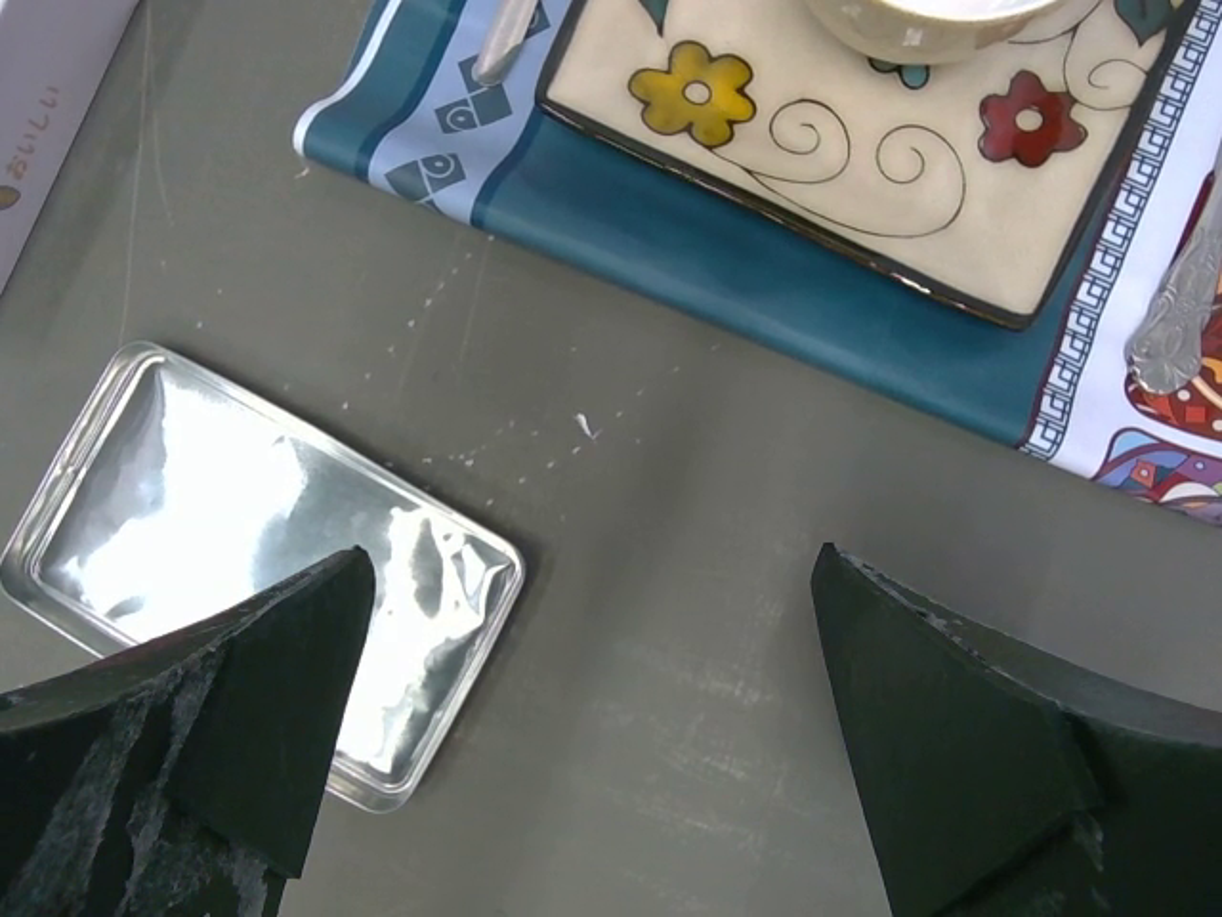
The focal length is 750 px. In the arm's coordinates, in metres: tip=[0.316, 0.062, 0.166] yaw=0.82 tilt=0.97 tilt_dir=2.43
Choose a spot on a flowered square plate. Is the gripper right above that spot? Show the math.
Flowered square plate: pixel (957, 176)
Where the gripper would land: (613, 552)
Offset right in the picture ≈ 0.132 m
Offset up in the picture ≈ 0.145 m
Picture right, in the arm's axes = (cos(yaw), sin(yaw)) = (cos(0.82), sin(0.82)) = (0.682, 0.731)
Picture up, in the arm's axes = (-sin(yaw), cos(yaw)) = (-0.731, 0.682)
Move = offset right × picture right + offset up × picture up = 0.132 × (0.682, 0.731) + 0.145 × (-0.731, 0.682) = (-0.016, 0.195) m
Goal = tip + move = (0.316, 0.062) + (-0.016, 0.195) = (0.300, 0.257) m
Length of the move = √((-0.016)² + 0.195²) = 0.196 m
Lined up (within 0.02 m)? 0.196 ≥ 0.02, so no
